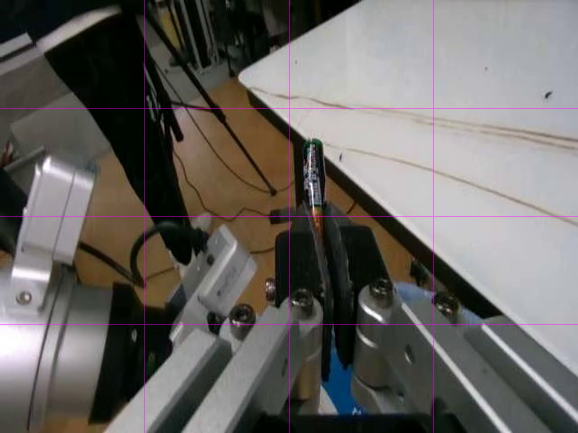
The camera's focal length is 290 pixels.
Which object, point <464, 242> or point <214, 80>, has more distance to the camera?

The more distant is point <214, 80>.

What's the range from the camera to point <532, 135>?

Roughly 0.318 m.

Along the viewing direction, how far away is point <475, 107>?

Maybe 0.372 m.

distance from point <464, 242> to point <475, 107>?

Around 0.181 m, point to point.

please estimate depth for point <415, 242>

That's 0.291 m.

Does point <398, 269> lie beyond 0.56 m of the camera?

Yes

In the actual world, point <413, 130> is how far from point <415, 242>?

Approximately 0.141 m.

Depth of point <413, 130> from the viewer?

It's roughly 0.379 m from the lens.

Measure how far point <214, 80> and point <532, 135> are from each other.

approx 2.978 m

